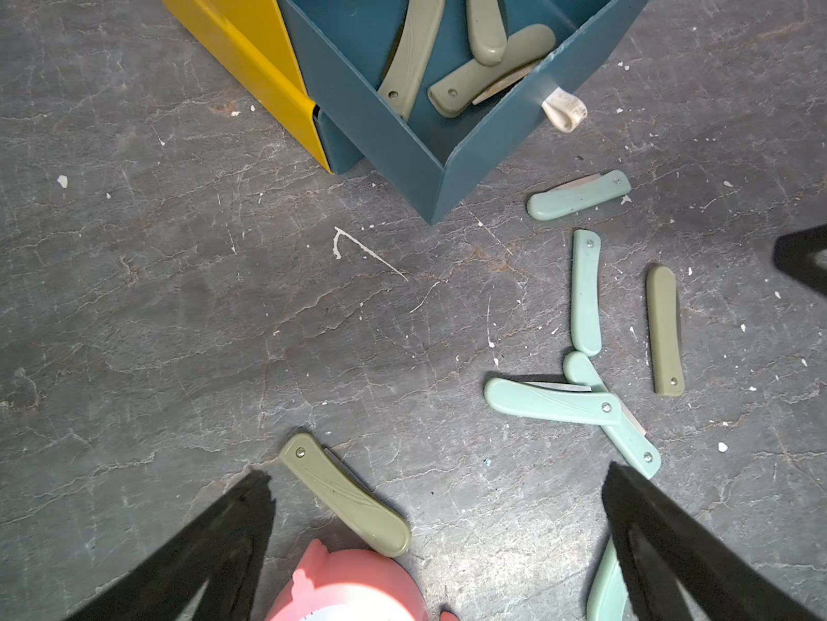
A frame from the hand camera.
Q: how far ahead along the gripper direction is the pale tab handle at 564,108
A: around 0.149 metres
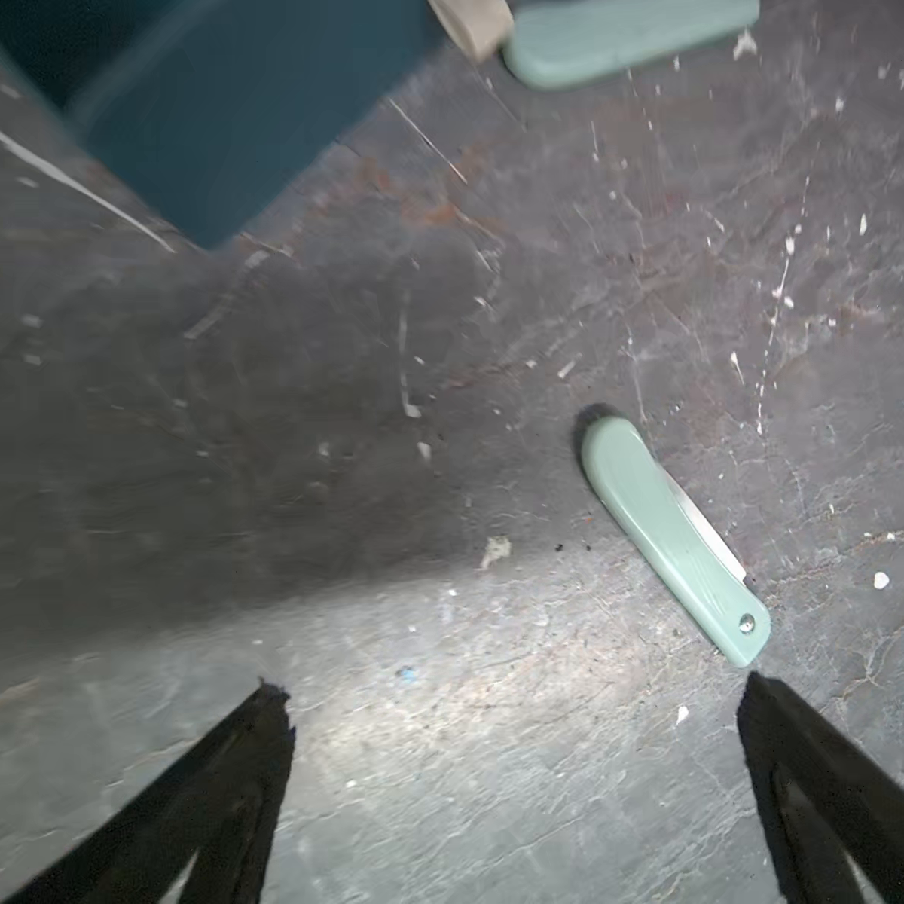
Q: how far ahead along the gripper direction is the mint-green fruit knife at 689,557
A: around 0.072 metres
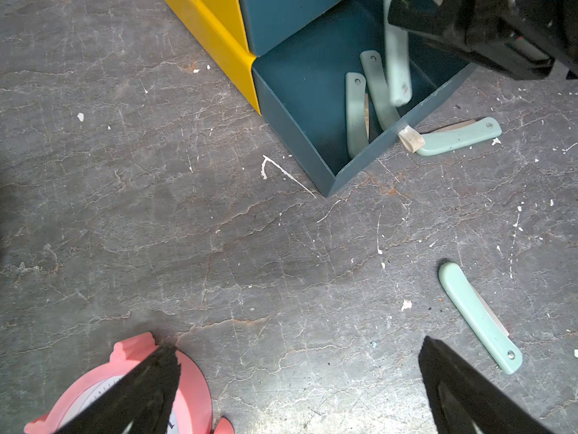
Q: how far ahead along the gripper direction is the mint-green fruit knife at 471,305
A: around 0.105 metres
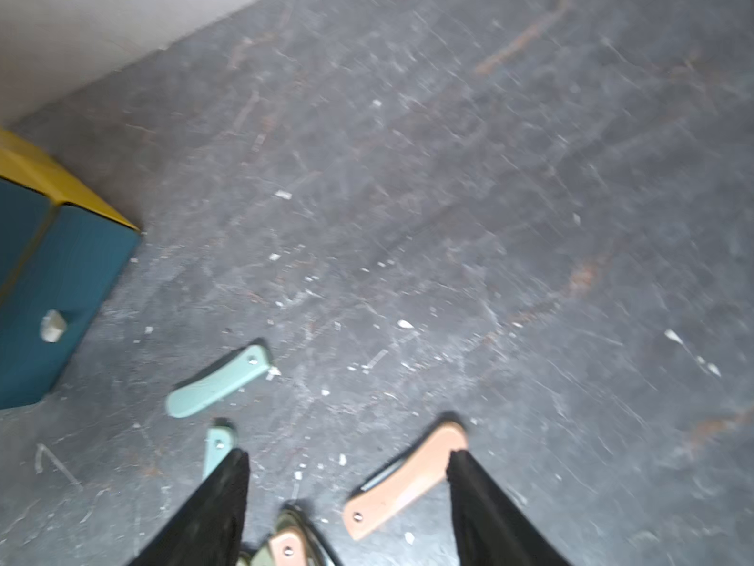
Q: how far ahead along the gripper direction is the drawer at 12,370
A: around 0.145 metres
